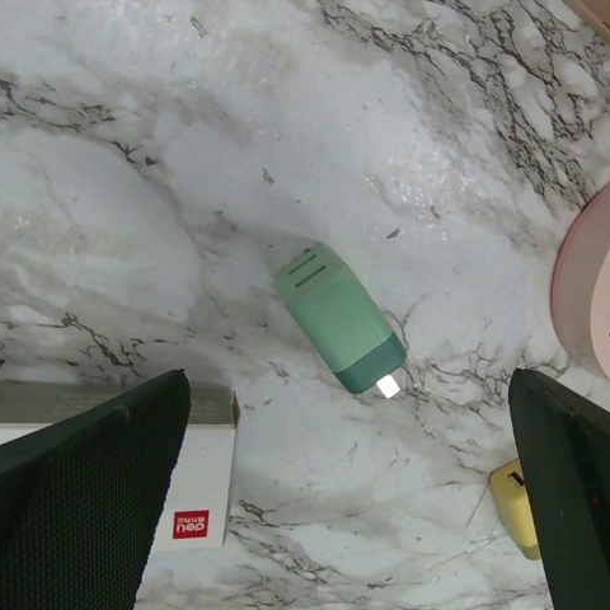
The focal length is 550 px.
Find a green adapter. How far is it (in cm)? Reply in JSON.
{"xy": [336, 311], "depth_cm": 18.8}
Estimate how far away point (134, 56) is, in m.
0.180
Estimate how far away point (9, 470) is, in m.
0.079
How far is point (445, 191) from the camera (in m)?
0.228
